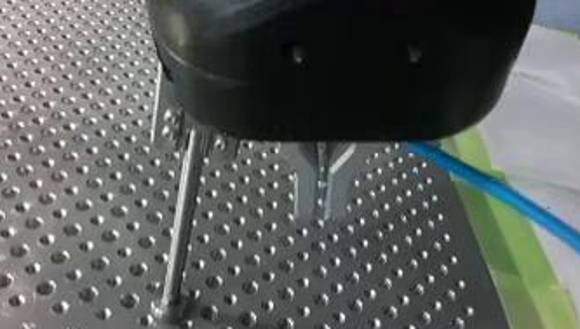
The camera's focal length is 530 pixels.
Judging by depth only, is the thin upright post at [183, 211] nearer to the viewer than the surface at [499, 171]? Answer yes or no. Yes
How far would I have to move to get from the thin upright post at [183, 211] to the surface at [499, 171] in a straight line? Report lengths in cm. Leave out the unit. 31.3
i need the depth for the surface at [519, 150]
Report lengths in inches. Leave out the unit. 19.1
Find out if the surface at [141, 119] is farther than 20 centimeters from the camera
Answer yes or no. Yes
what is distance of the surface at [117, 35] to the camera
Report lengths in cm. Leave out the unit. 46.6
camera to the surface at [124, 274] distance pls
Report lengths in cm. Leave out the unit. 27.3
